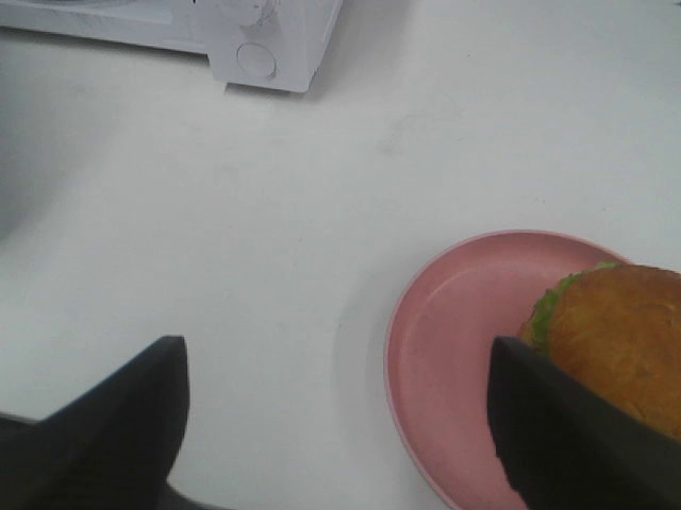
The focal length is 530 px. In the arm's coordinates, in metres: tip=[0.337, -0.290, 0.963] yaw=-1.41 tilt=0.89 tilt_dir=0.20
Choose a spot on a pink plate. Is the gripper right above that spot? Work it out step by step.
Pink plate: pixel (452, 352)
Where the gripper would land: (350, 478)
Offset right in the image ≈ 0.069 m
Offset up in the image ≈ 0.075 m
Image right, in the arm's axes = (cos(yaw), sin(yaw)) = (cos(-1.41), sin(-1.41)) = (0.160, -0.987)
Image up, in the arm's axes = (-sin(yaw), cos(yaw)) = (0.987, 0.160)
Move = offset right × image right + offset up × image up = 0.069 × (0.160, -0.987) + 0.075 × (0.987, 0.160) = (0.085, -0.056) m
New position = tip + move = (0.337, -0.290) + (0.085, -0.056) = (0.422, -0.346) m
Distance to move = √(0.085² + (-0.056)²) = 0.102 m
Lined up (within 0.02 m)? 0.102 ≥ 0.02, so no
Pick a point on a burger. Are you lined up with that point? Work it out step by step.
Burger: pixel (623, 330)
Where the gripper would land: (350, 478)
Offset right in the image ≈ 0.139 m
Offset up in the image ≈ 0.059 m
Image right, in the arm's axes = (cos(yaw), sin(yaw)) = (cos(-1.41), sin(-1.41)) = (0.160, -0.987)
Image up, in the arm's axes = (-sin(yaw), cos(yaw)) = (0.987, 0.160)
Move = offset right × image right + offset up × image up = 0.139 × (0.160, -0.987) + 0.059 × (0.987, 0.160) = (0.080, -0.128) m
New position = tip + move = (0.337, -0.290) + (0.080, -0.128) = (0.417, -0.418) m
Distance to move = √(0.080² + (-0.128)²) = 0.151 m
Lined up (within 0.02 m)? 0.151 ≥ 0.02, so no
